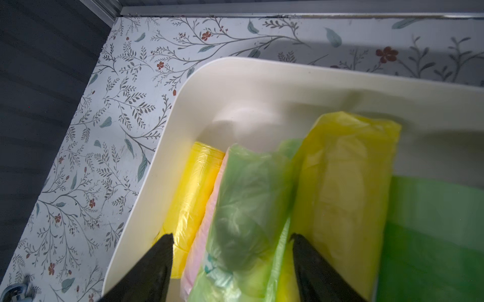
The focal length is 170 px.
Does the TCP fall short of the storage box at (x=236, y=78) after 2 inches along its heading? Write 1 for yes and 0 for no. 1
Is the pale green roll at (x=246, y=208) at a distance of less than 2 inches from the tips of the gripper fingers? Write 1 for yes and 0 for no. 1
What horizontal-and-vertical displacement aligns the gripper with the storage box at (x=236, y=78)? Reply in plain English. Move the gripper 0.0 inches right and 2.8 inches up.
